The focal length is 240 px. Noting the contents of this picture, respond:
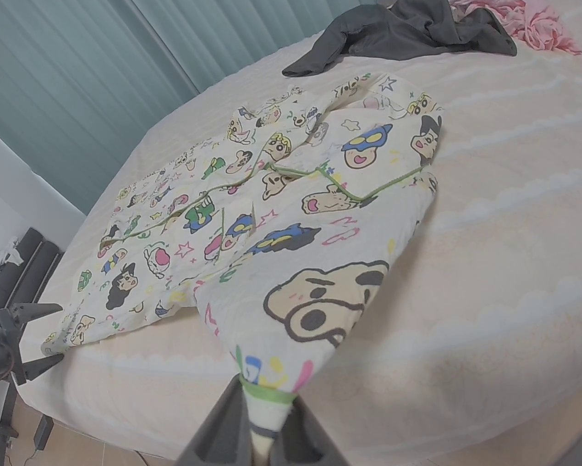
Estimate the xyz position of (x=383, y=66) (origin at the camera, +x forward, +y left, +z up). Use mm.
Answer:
(392, -183, 313)

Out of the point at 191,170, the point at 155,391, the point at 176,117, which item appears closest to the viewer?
the point at 155,391

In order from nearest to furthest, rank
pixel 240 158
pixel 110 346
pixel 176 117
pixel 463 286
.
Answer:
pixel 463 286, pixel 110 346, pixel 240 158, pixel 176 117

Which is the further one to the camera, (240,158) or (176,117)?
(176,117)

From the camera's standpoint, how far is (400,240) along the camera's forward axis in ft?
0.383

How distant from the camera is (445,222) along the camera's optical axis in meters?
0.163

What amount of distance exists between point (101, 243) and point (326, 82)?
53.8cm

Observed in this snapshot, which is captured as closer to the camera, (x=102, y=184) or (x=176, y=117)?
(x=176, y=117)

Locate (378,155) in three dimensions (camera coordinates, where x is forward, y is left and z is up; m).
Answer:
(0.200, -0.077, 0.066)

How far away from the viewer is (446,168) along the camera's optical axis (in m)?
0.194

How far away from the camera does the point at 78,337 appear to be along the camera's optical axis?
0.216 meters

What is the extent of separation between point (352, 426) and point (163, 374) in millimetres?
157

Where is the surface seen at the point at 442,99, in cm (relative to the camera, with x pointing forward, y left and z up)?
(25.9, -19.6, 16.8)

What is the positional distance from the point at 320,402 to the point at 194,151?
1.642 feet

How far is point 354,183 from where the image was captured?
0.200m

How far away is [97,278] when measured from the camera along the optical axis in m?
0.310

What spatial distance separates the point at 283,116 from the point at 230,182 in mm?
151

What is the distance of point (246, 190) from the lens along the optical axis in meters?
0.272

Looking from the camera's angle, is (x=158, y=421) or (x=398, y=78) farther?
(x=398, y=78)

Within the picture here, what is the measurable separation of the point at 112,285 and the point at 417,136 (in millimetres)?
392

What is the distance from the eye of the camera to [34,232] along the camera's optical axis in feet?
4.139

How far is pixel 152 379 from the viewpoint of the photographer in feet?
0.544

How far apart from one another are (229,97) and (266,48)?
88.3 cm
